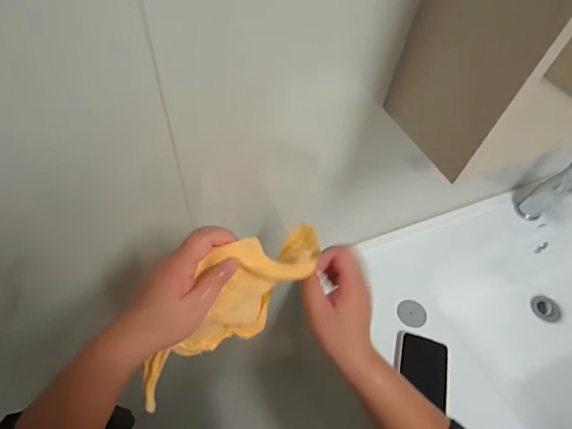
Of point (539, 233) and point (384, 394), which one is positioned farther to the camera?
point (539, 233)

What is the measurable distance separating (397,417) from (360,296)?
114 mm

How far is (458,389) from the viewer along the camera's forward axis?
78.2cm

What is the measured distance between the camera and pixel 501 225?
85.6cm

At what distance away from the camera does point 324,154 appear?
1.708ft

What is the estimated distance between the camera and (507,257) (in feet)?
2.851

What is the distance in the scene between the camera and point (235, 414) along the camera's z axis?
3.823 ft

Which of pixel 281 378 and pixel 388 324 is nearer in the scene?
pixel 388 324

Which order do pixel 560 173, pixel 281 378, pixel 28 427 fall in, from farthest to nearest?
pixel 281 378 > pixel 560 173 > pixel 28 427

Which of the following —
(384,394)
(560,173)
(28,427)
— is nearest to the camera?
(28,427)

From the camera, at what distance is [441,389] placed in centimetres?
60.5

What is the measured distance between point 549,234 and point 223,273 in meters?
0.805

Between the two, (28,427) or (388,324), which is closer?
(28,427)

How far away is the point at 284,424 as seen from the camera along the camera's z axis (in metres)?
1.144

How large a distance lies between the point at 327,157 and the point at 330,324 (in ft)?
0.793

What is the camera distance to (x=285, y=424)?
3.755 ft

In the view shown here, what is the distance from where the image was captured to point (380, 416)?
0.363 metres

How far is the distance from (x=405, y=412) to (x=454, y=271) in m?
0.537

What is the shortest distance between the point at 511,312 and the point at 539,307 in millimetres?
93

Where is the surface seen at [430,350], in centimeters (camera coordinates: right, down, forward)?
(23.4, 22.4, 63.7)

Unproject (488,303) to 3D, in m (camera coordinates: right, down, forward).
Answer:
(0.427, 0.189, 0.838)

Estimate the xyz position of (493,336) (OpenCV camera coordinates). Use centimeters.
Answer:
(42.7, 25.4, 82.0)
